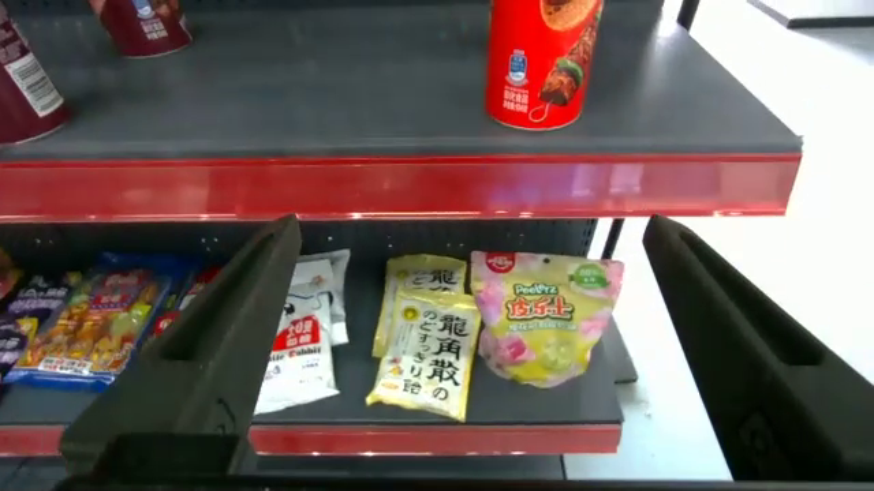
Operator: To bring the barcode to the middle of the view, should the image content be dragged left or right?
A: right
B: left
Robot: A
Operator: If the camera had to dodge the barcode, which way should it dodge, left or right?
A: right
B: left
Robot: A
